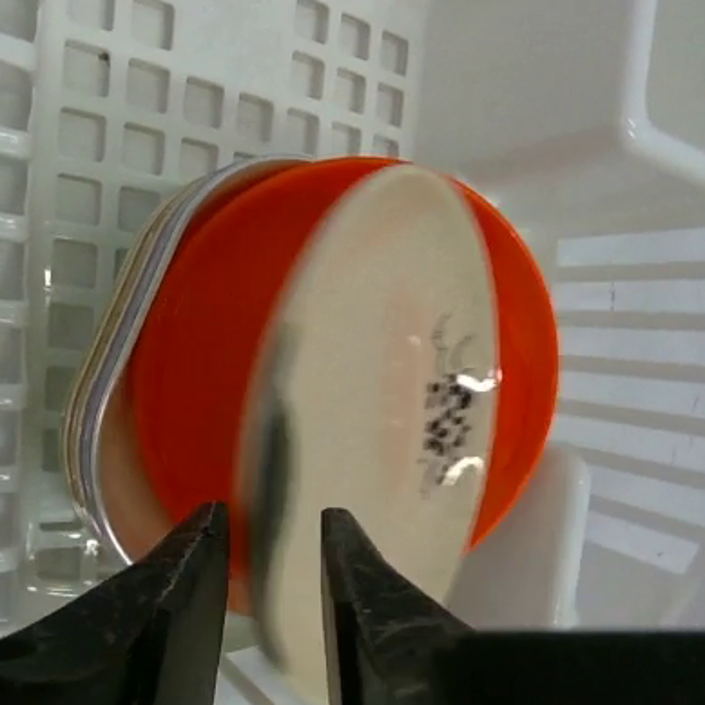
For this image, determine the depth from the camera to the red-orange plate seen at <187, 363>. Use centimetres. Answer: Approx. 20 cm.
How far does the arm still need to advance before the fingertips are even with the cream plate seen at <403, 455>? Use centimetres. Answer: Approx. 7 cm.
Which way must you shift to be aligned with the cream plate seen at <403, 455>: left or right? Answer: Right.
